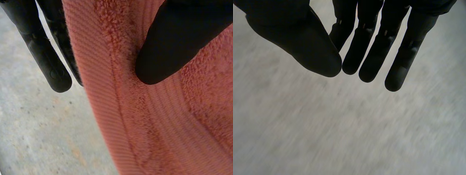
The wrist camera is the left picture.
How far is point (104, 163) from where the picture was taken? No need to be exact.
50 centimetres
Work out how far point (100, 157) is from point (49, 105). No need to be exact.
26 centimetres
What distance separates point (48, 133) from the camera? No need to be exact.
56 centimetres
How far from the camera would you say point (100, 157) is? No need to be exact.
51 centimetres
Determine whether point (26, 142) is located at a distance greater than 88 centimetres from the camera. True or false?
false
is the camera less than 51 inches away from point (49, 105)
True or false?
true
